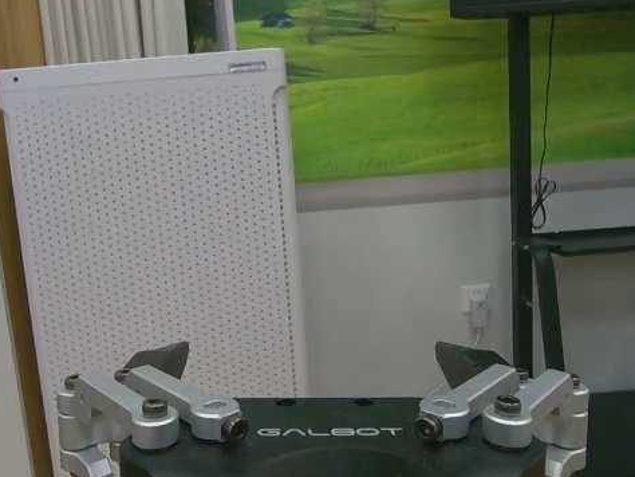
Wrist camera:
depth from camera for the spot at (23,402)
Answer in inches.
~43.3 in

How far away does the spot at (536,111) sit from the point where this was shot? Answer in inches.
~59.8 in

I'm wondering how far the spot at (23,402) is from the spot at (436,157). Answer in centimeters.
~121.6 cm

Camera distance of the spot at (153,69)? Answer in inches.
~38.3 in

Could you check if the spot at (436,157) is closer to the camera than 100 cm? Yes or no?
No

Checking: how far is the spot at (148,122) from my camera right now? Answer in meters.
~0.986 m

